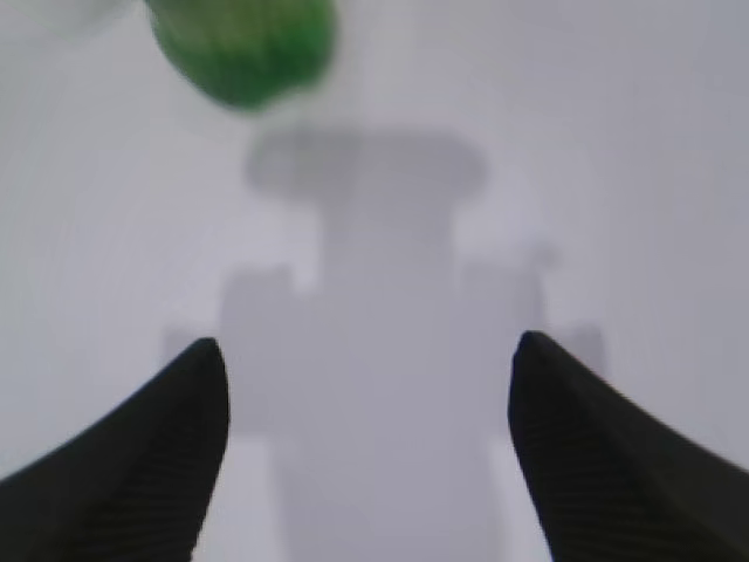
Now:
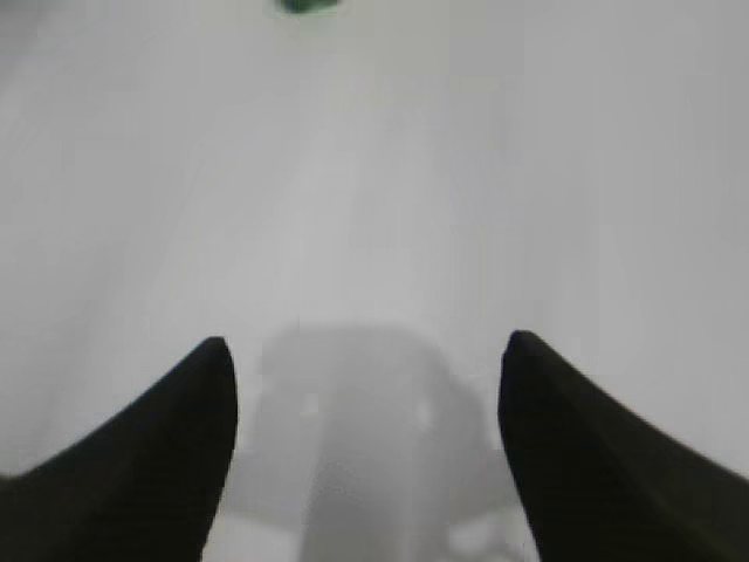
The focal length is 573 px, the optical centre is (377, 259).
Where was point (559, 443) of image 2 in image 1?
on the gripper
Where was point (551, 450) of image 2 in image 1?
on the gripper
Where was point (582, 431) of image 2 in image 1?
on the gripper
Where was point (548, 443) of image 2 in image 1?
on the gripper
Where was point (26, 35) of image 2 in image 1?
out of view
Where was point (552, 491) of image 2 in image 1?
on the gripper
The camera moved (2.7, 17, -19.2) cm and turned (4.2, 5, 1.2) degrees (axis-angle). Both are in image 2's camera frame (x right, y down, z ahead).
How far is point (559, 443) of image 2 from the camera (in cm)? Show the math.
In image 1: it moves with the camera, so can't triangulate
Depth by eye ≈ 9.4 cm
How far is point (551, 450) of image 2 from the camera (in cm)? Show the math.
In image 1: it moves with the camera, so can't triangulate
Depth by eye ≈ 9.7 cm
